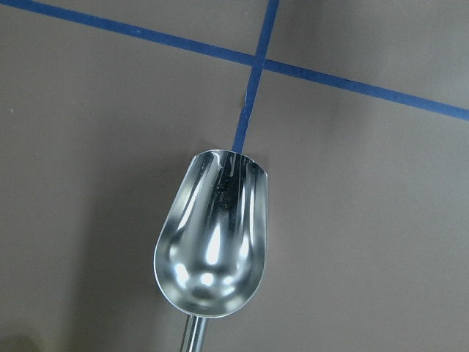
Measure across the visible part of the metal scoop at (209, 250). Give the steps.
Actual size ~ 14.8 cm
Endpoints: (209, 317), (211, 150)
Size in pixels = sqrt((211 - 209)**2 + (317 - 150)**2) = 167 px
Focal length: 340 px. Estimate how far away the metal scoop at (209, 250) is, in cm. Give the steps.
Depth = focal length * actual size / size in pixels = 340 * 14.8 / 167 = 30.1 cm
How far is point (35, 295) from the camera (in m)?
0.33
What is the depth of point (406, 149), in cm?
33.2
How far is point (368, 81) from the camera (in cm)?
32.8
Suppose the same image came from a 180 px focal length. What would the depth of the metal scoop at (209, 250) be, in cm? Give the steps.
Depth = focal length * actual size / size in pixels = 180 * 14.8 / 167 = 16.0 cm
